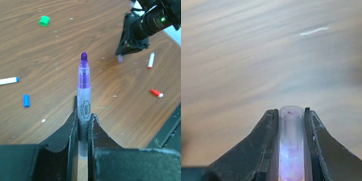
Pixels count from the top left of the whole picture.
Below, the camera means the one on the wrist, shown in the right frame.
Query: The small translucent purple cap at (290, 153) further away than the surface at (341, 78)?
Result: nope
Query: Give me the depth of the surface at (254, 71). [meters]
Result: It's about 0.240 m away.
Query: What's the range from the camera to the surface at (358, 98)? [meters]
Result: 0.209 m or so.
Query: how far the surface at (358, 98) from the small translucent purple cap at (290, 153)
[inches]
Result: Roughly 3.2 in in a straight line.
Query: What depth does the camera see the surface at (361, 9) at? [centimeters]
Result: Around 18.9 cm.
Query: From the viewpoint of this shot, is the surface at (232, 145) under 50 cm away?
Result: yep
